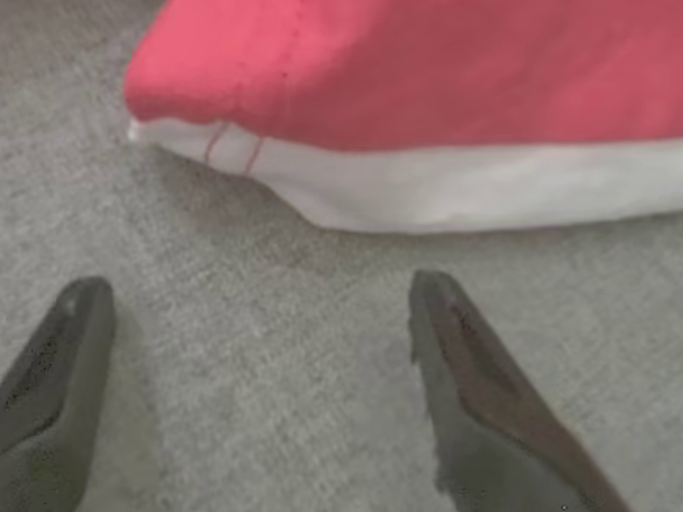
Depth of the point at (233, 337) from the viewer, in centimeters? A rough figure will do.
About 11 cm
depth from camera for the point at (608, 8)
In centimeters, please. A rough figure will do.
About 12 cm
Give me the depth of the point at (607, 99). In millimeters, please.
About 124 mm
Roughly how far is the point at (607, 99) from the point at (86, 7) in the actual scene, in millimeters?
About 85 mm
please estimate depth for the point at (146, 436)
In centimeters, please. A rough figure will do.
About 10 cm
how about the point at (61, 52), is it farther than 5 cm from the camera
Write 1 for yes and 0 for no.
1
